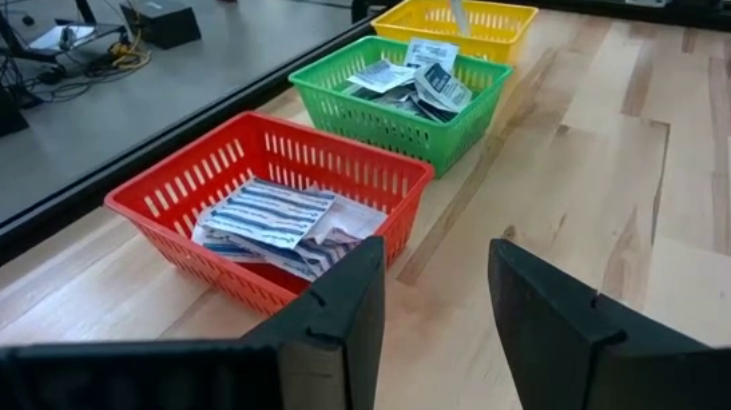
> Tell me: does a rightward step of the gripper take it away from the packet seen at (x=457, y=14)? Answer yes or no.
No.
> Which way in the image, up or down, should the robot move the green basket seen at (x=404, y=88) to put it at the packet seen at (x=457, y=14)?
Up.
> Moving forward 70 cm, would the gripper's fingertips go farther than the packet seen at (x=457, y=14)? Answer yes or no.
Yes.
